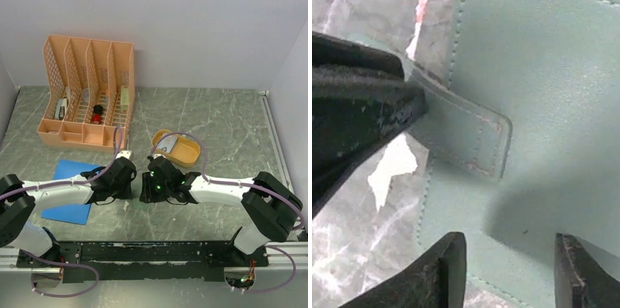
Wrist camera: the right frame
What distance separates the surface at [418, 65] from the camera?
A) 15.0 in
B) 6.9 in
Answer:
B
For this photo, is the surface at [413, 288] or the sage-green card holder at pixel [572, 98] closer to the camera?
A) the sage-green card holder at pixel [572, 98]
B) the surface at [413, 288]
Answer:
B
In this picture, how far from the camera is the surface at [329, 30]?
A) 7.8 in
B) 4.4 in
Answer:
A
